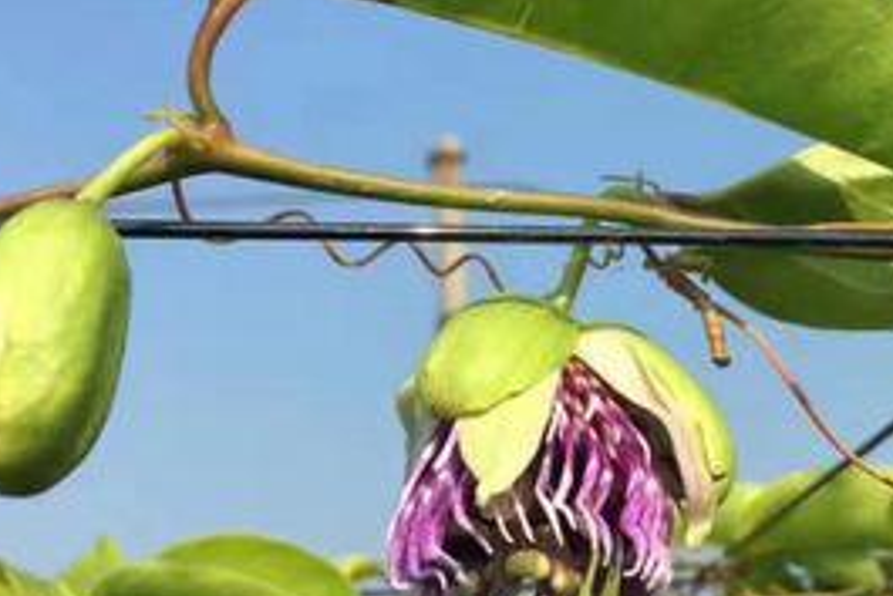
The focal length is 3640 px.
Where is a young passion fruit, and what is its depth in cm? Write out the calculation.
Pixel: (35, 348)
Endpoints: (1, 493), (72, 200)
Apparent span = √((72 − 1)² + (493 − 200)²) = 301 px
Actual span ≈ 5.3 cm
Depth = focal length × actual span ÷ apparent span = 3640 × 5.3 ÷ 301 = 64.1 cm
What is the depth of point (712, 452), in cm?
67.3
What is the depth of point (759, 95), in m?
0.694
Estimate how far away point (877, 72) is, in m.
0.682
